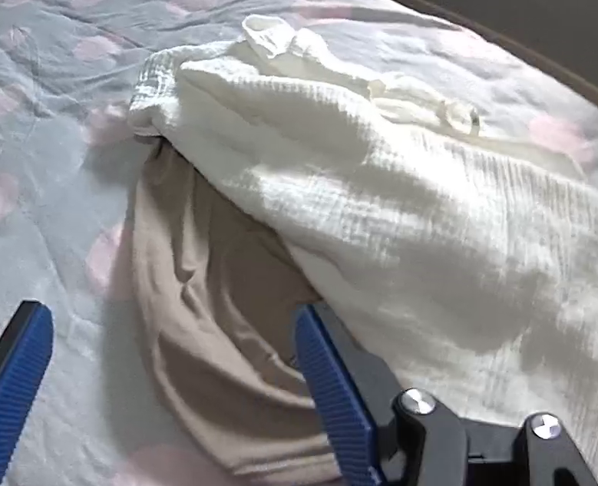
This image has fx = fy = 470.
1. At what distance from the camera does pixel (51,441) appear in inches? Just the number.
10.7
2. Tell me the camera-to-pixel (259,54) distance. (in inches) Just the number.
17.2
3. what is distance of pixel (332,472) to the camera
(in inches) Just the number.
10.1
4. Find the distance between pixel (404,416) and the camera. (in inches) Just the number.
3.3
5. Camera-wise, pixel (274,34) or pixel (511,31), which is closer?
pixel (274,34)
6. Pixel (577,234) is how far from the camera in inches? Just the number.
12.1
